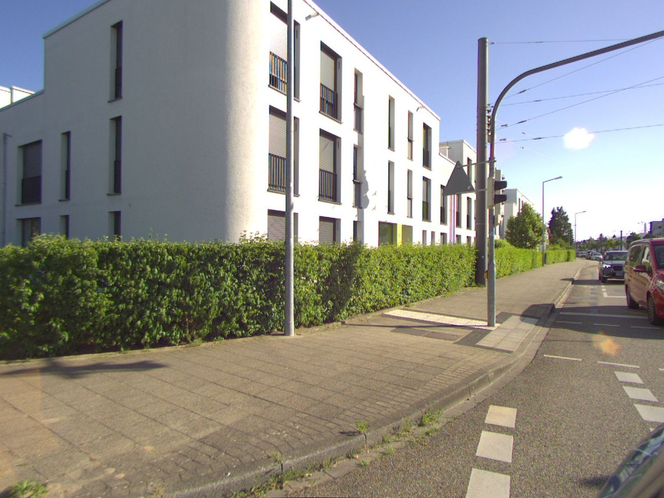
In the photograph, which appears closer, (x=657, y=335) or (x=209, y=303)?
(x=209, y=303)

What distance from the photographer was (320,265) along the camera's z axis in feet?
24.8

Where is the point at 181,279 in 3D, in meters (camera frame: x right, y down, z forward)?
(-2.12, 0.40, 5.72)

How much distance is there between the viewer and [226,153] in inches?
418

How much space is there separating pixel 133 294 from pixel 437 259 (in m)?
9.59

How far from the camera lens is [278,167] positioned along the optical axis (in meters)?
12.1

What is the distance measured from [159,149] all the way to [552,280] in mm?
18194

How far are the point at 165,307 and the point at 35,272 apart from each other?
168 centimetres

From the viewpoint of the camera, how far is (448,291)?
45.8 ft

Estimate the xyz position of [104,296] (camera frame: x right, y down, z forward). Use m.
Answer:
(-2.96, 0.59, 5.26)

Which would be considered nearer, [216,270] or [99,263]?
[99,263]

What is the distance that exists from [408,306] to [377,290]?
142 cm

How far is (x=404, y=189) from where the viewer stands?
20.0 m

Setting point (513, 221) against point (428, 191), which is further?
point (513, 221)

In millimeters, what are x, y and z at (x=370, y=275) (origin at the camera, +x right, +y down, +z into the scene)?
(837, 551, 8973)

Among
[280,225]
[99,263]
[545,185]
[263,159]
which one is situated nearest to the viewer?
[99,263]

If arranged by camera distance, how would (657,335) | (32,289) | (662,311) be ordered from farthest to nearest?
(662,311)
(657,335)
(32,289)

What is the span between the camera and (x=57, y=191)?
1443cm

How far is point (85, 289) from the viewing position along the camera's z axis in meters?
5.13

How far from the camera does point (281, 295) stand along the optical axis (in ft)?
22.3

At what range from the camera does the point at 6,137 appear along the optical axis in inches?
660

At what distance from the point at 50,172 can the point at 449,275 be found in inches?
580

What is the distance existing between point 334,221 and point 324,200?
1.21 meters
